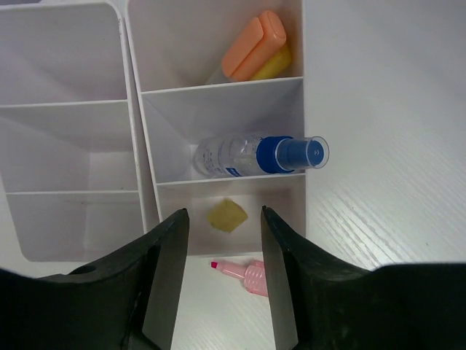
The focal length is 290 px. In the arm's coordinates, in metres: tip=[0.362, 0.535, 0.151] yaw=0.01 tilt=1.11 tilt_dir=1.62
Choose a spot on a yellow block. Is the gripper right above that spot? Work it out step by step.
Yellow block: at (227, 215)
Spot straight below the gripper: (237, 227)
Gap right in the image ≈ -0.009 m
Gap up in the image ≈ 0.010 m
Image right, in the arm's axes = (cos(yaw), sin(yaw)) = (cos(0.01), sin(0.01)) = (1.000, 0.010)
Image up, in the arm's axes = (-sin(yaw), cos(yaw)) = (-0.010, 1.000)
Move = gap right × image right + gap up × image up = -0.009 × (1.000, 0.010) + 0.010 × (-0.010, 1.000) = (-0.009, 0.010) m
New position = tip + move = (0.362, 0.535) + (-0.009, 0.010) = (0.353, 0.545) m
Length of the move = √((-0.009)² + 0.010²) = 0.013 m
Lined up (within 0.02 m)? 0.013 < 0.02, so yes
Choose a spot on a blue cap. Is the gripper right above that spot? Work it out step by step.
Blue cap: at (266, 157)
Spot straight below the gripper: (237, 227)
Gap right in the image ≈ 0.022 m
Gap up in the image ≈ 0.034 m
Image right, in the arm's axes = (cos(yaw), sin(yaw)) = (cos(0.01), sin(0.01)) = (1.000, 0.010)
Image up, in the arm's axes = (-sin(yaw), cos(yaw)) = (-0.010, 1.000)
Move = gap right × image right + gap up × image up = 0.022 × (1.000, 0.010) + 0.034 × (-0.010, 1.000) = (0.022, 0.034) m
New position = tip + move = (0.362, 0.535) + (0.022, 0.034) = (0.384, 0.569) m
Length of the move = √(0.022² + 0.034²) = 0.040 m
Lined up (within 0.02 m)? 0.040 ≥ 0.02, so no
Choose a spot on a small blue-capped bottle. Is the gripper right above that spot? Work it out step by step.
Small blue-capped bottle: at (234, 154)
Spot straight below the gripper: (237, 227)
Gap right in the image ≈ 0.002 m
Gap up in the image ≈ 0.043 m
Image right, in the arm's axes = (cos(yaw), sin(yaw)) = (cos(0.01), sin(0.01)) = (1.000, 0.010)
Image up, in the arm's axes = (-sin(yaw), cos(yaw)) = (-0.010, 1.000)
Move = gap right × image right + gap up × image up = 0.002 × (1.000, 0.010) + 0.043 × (-0.010, 1.000) = (0.002, 0.043) m
New position = tip + move = (0.362, 0.535) + (0.002, 0.043) = (0.364, 0.578) m
Length of the move = √(0.002² + 0.043²) = 0.043 m
Lined up (within 0.02 m)? 0.043 ≥ 0.02, so no
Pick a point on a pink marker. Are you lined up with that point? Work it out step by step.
Pink marker: at (251, 275)
Spot straight below the gripper: (237, 227)
Gap right in the image ≈ 0.012 m
Gap up in the image ≈ -0.040 m
Image right, in the arm's axes = (cos(yaw), sin(yaw)) = (cos(0.01), sin(0.01)) = (1.000, 0.010)
Image up, in the arm's axes = (-sin(yaw), cos(yaw)) = (-0.010, 1.000)
Move = gap right × image right + gap up × image up = 0.012 × (1.000, 0.010) + (-0.040) × (-0.010, 1.000) = (0.012, -0.040) m
New position = tip + move = (0.362, 0.535) + (0.012, -0.040) = (0.374, 0.495) m
Length of the move = √(0.012² + (-0.040)²) = 0.042 m
Lined up (within 0.02 m)? 0.042 ≥ 0.02, so no
